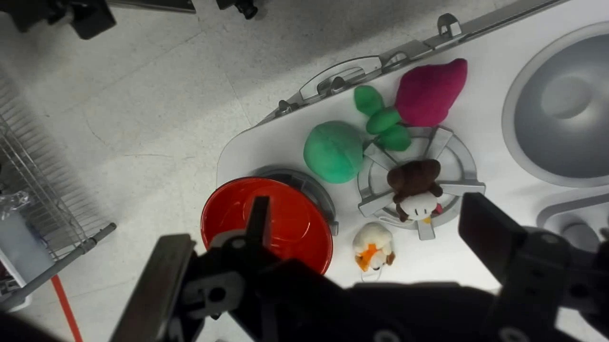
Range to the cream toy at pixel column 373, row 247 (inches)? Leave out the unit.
17.0
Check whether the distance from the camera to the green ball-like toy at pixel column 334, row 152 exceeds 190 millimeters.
yes
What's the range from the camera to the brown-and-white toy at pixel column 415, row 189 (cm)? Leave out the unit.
36.7
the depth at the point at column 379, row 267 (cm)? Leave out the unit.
43.8
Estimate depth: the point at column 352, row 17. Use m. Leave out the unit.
0.757
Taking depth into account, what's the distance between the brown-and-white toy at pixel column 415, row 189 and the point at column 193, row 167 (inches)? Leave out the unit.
29.8
